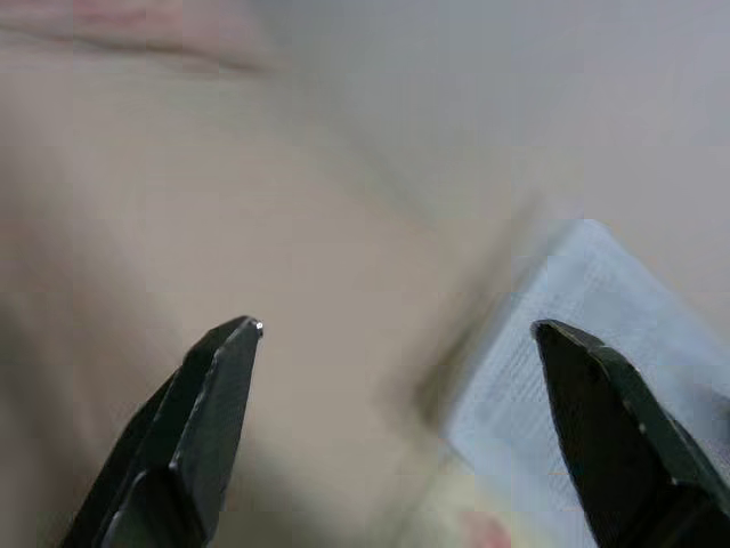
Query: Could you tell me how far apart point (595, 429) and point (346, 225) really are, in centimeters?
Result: 81.2
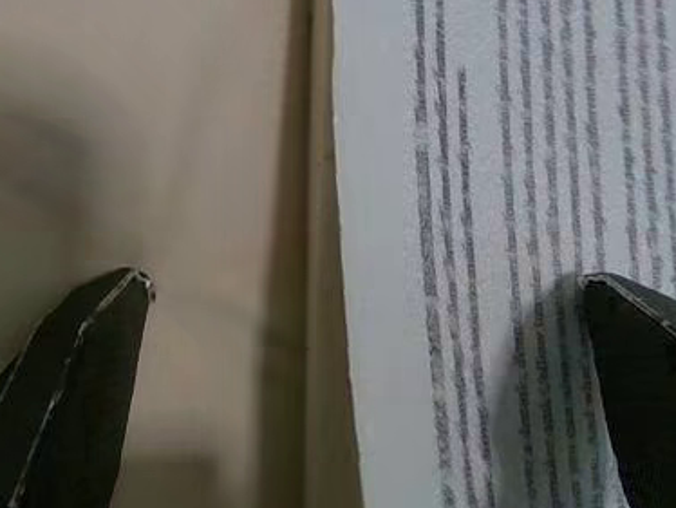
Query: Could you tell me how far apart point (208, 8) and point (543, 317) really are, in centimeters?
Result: 6.7
